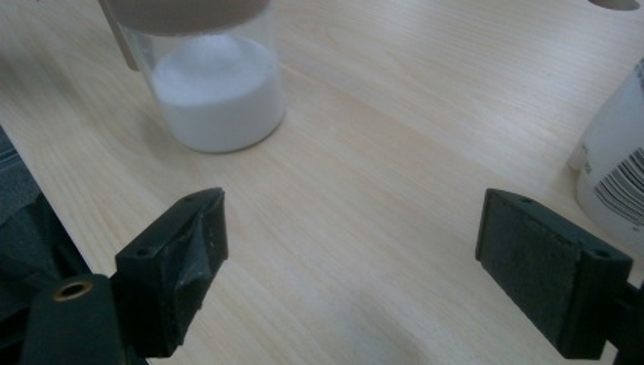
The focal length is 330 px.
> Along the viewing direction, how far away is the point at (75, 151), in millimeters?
212 millimeters
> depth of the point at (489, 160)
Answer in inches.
7.8 inches
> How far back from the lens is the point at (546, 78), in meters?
0.255 meters
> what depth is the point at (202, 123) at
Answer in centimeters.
18.8 centimeters
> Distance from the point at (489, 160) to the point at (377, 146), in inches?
2.7 inches
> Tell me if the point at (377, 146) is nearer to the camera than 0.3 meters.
Yes
